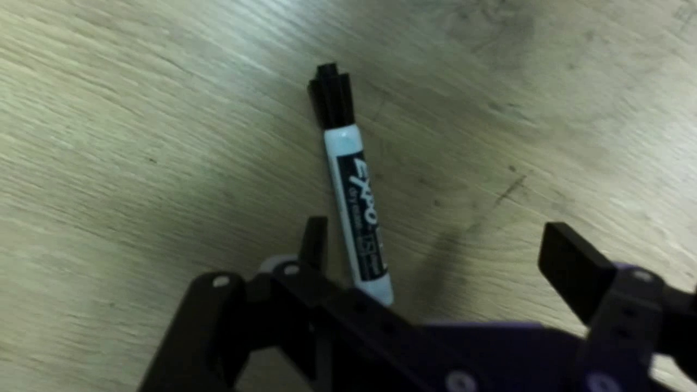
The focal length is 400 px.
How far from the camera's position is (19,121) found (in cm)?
17.9

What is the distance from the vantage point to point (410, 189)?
0.715 ft

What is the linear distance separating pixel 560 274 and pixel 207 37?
180 mm

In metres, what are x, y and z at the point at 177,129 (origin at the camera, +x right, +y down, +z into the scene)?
(-0.084, -0.033, 0.191)

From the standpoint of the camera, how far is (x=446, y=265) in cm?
23.3

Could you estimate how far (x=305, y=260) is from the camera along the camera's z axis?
0.407 feet

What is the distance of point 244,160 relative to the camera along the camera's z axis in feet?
0.654

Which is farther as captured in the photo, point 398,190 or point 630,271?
point 398,190

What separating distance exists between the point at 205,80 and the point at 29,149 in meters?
0.085

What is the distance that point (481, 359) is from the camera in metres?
0.085

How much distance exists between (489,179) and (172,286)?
181mm

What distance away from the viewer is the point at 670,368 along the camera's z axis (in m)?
0.281

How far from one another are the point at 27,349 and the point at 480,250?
0.806 feet

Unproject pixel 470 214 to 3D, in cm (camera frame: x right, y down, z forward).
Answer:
(6.8, 1.0, 22.8)

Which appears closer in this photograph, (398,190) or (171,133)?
(171,133)

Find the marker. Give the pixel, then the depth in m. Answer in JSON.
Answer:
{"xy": [356, 209], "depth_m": 0.202}

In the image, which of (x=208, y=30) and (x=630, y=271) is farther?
(x=208, y=30)

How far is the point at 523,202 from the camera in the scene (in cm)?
23.2
